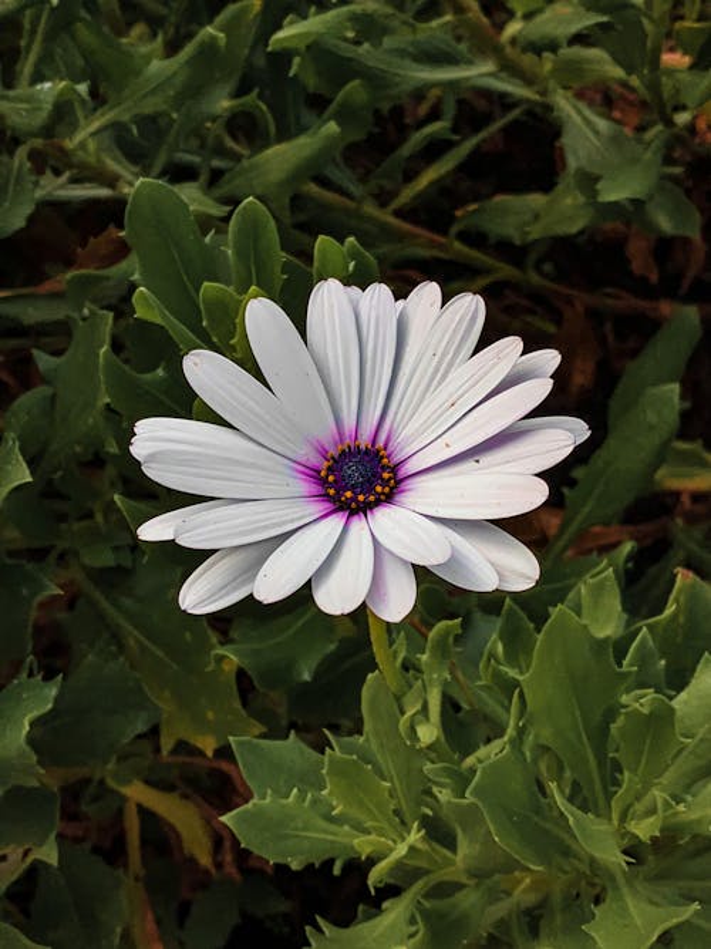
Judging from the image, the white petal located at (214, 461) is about 1 inch long.
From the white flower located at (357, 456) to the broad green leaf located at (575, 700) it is 2 inches.
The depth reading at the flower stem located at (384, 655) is 11 inches.
